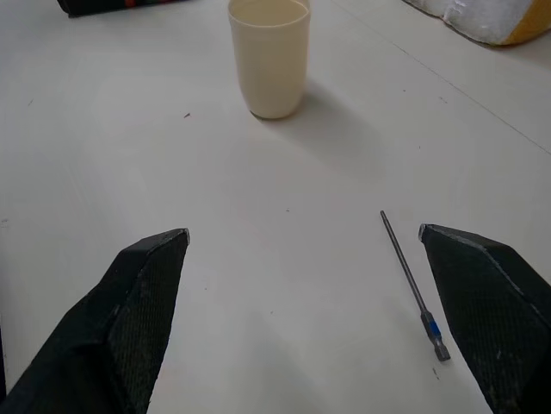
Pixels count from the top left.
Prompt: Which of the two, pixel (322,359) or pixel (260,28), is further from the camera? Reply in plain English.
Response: I think pixel (260,28).

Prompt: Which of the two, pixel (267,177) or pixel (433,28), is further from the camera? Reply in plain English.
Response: I think pixel (433,28).

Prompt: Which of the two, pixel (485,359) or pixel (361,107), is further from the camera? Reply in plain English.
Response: I think pixel (361,107).

